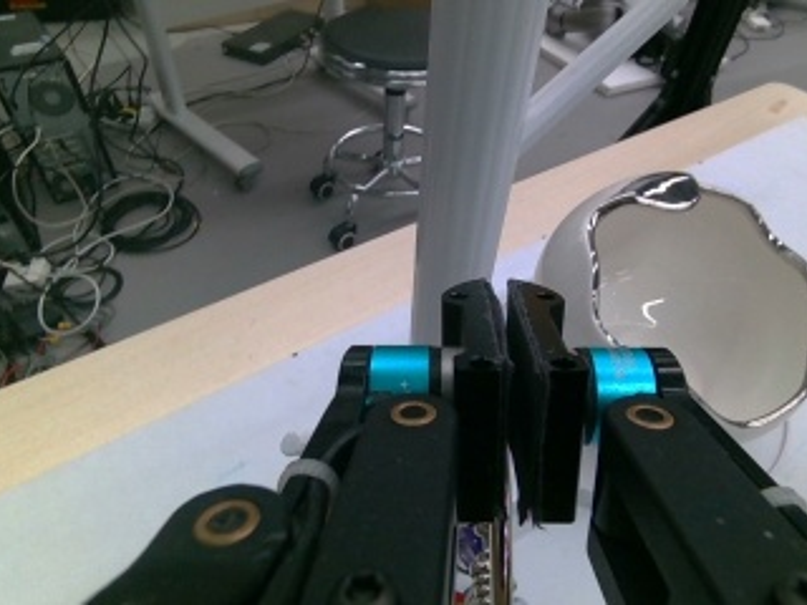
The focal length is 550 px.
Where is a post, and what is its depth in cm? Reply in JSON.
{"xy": [472, 139], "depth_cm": 10.8}
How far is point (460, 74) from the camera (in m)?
0.100
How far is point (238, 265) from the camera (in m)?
1.328
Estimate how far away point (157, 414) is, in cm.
29.6
